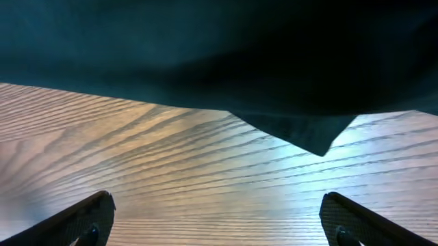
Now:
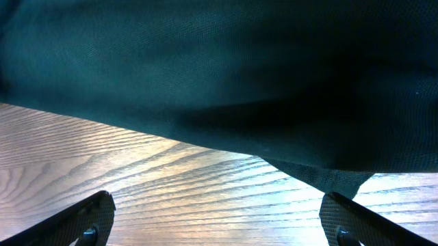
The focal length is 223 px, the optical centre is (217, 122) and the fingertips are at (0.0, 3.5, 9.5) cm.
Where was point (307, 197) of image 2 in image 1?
[285, 154]
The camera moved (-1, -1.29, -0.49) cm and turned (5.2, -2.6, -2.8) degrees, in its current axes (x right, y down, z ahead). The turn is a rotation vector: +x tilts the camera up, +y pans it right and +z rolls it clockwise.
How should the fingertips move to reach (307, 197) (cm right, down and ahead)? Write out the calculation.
Same point in image 1: (285, 154)
Lens distortion: small
Corrected for the turn = (285, 154) rotated by (-5.2, 2.6, 2.8) degrees = (295, 179)
Shift in y = 179 - 197 = -18 px
Pixels from centre = 179 - 122 = 57 px
Depth = (focal length · move down - pixels from centre · move ahead) / shift = (223 · (-1.29) - 57 · (-0.49)) / (-18) = (-287.67 - (-27.93)) / (-18) = -259.74 / (-18) = 14.4 cm
Right of the camera = (x - centre x) · depth / focal length = (307 - 217) · 14.4 / 223 = 5.8 cm
Down from the camera = (y - centre y) · depth / focal length = (197 - 122) · 14.4 / 223 = 4.8 cm
From the fingertips = (right, down, depth) - fingertips = (5.8, 4.8, 14.4) - (0.0, 3.5, 9.5) = (5.8, 1.3, 4.9) cm
Would the fingertips close on that exact spot? no
